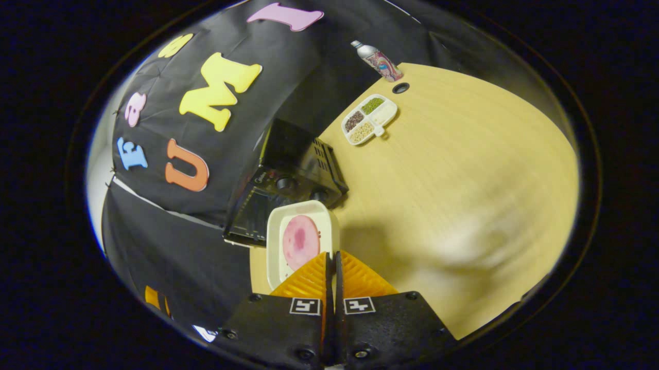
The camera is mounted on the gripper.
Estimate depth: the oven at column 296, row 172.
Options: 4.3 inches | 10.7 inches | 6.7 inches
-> 10.7 inches
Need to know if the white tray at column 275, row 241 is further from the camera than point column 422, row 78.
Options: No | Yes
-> No
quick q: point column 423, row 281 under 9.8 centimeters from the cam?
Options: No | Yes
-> No
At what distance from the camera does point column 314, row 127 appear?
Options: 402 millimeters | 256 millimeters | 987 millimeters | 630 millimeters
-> 630 millimeters
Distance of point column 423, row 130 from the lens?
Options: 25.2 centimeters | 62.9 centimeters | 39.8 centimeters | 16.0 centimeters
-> 25.2 centimeters
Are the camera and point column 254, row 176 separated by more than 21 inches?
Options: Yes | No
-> No
